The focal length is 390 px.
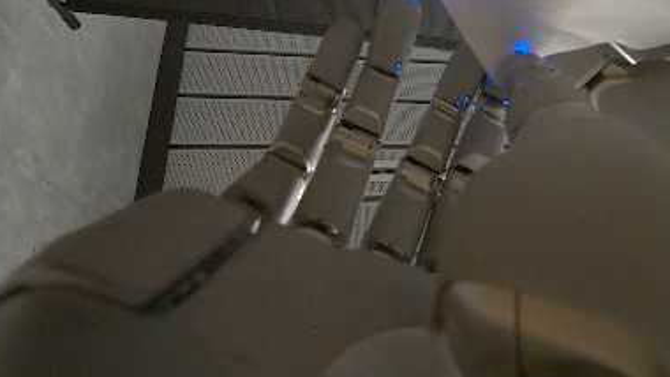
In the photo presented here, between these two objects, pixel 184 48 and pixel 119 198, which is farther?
pixel 184 48

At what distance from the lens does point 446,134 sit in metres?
0.131

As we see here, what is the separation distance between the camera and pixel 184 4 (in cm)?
79.0

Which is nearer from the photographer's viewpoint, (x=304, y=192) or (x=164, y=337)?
(x=164, y=337)

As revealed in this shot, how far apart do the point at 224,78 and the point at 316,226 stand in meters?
1.518

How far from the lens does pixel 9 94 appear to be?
88.5 cm

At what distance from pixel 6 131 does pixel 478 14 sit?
101.2 cm

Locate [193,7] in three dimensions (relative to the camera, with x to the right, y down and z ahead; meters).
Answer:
(-0.261, -0.322, 0.796)

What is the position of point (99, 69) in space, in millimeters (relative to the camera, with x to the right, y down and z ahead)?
(-610, -300, 1175)

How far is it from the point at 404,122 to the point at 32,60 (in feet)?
3.436

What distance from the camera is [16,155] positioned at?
0.914 m

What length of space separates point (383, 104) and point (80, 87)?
116.8cm

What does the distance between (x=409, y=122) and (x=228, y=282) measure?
1477 mm

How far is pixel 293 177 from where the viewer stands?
122mm

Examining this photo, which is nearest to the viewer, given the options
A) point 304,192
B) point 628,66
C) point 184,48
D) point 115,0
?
point 304,192

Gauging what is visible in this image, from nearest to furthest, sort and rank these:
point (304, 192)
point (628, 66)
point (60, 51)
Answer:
point (304, 192), point (628, 66), point (60, 51)

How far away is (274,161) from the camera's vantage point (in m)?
0.124

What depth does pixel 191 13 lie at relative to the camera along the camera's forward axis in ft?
2.657

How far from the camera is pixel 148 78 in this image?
1.457m

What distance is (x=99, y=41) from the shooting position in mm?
1166

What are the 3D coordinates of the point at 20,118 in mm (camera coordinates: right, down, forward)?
(-611, -134, 915)

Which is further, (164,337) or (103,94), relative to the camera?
(103,94)
